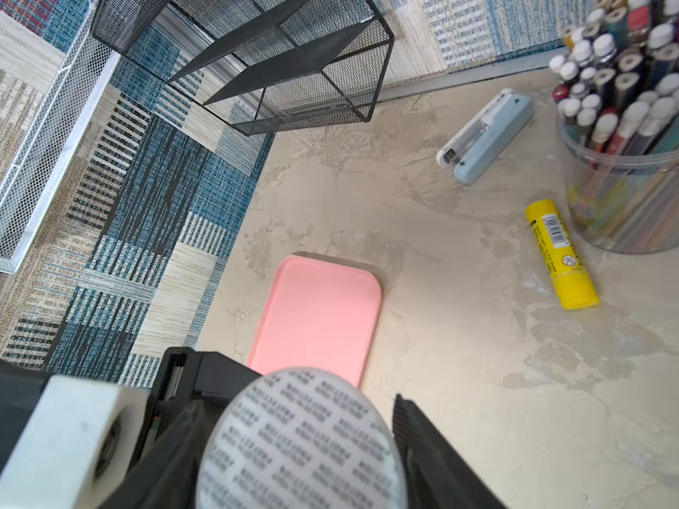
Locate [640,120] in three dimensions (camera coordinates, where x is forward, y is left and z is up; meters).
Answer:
(0.165, -0.143, 0.060)

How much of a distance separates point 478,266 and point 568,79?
0.207 metres

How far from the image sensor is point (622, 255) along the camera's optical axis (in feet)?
0.985

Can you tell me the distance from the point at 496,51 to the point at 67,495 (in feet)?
1.824

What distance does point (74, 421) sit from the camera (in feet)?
0.251

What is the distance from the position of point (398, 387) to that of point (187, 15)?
67.0cm

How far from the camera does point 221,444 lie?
6.8 cm

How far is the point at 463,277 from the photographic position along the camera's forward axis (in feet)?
1.210

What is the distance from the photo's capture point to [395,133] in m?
0.498

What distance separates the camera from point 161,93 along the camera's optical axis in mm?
580

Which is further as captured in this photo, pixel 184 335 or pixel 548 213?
pixel 184 335

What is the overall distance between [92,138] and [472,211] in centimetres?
64.6

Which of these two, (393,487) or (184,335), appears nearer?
(393,487)

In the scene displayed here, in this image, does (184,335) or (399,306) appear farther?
(184,335)

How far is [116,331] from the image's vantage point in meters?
0.587

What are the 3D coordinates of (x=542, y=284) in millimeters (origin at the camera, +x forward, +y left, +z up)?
(326, -196, -27)

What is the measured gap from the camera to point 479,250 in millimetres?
369
